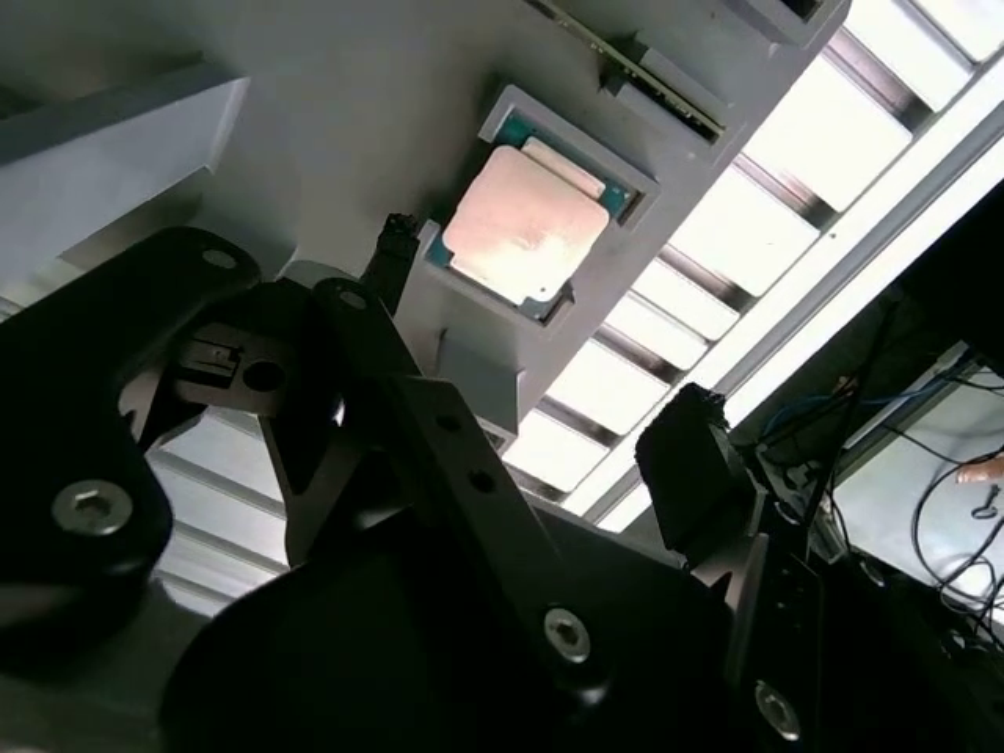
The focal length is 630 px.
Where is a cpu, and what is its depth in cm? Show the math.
Pixel: (526, 228)
Opposite edges: (484, 286), (568, 160)
Apparent span = √((568 − 484)² + (286 − 160)²) = 151 px
Real span ≈ 4.9 cm
Distance = focal length × real span ÷ apparent span = 630 × 4.9 ÷ 151 = 20.4 cm
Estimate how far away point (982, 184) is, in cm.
21.1
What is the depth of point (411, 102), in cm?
19.2
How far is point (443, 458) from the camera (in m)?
0.079
